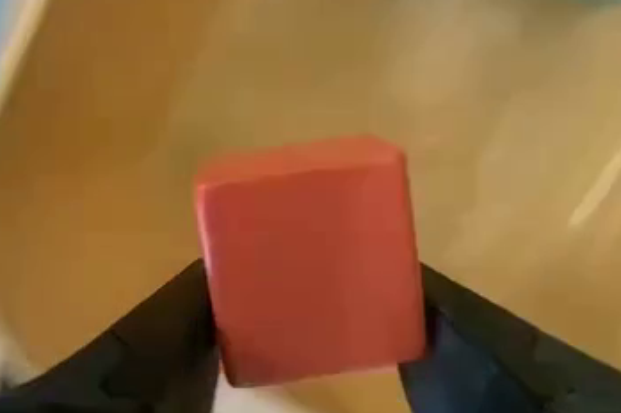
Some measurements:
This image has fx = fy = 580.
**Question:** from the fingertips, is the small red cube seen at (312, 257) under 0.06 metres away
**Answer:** yes

